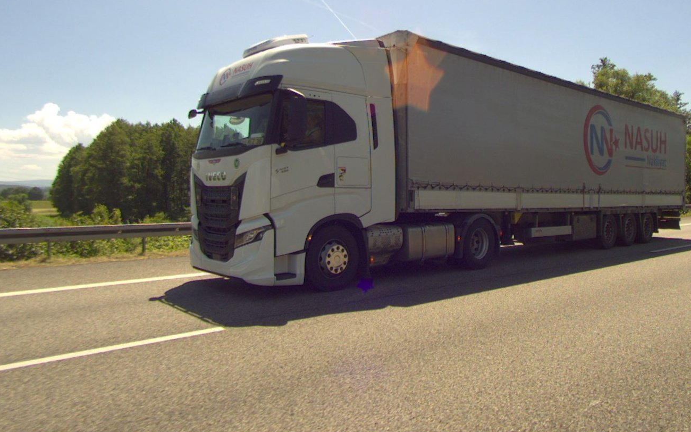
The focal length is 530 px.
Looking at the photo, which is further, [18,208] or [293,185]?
[18,208]

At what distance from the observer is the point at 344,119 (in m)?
8.44

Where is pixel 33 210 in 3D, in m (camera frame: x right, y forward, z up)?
(-8.14, 14.12, 0.15)

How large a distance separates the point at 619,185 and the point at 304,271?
10.3 m

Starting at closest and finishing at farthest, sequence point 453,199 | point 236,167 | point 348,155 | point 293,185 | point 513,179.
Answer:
point 293,185, point 348,155, point 236,167, point 453,199, point 513,179

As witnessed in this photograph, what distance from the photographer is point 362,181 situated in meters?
8.38

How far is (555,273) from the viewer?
9.58m

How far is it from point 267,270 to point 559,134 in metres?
7.82

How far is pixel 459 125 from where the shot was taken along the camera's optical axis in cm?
977

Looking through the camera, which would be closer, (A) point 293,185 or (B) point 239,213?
(A) point 293,185

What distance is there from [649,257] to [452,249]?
16.7 ft

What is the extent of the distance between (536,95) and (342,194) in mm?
5857

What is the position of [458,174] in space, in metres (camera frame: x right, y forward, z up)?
(2.13, 9.78, 0.74)

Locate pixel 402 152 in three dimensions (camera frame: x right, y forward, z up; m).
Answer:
(0.97, 8.91, 1.04)

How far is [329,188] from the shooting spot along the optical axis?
798cm

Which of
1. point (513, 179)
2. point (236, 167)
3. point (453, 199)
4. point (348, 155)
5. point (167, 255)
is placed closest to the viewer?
point (348, 155)

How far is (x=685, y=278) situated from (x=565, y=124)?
4.66m

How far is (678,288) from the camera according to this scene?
792cm

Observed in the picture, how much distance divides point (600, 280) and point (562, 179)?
399 centimetres

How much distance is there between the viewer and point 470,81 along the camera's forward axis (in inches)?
392

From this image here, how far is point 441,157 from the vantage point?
9429 millimetres

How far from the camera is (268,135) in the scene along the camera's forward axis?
26.7 ft

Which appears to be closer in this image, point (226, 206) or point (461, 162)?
point (226, 206)
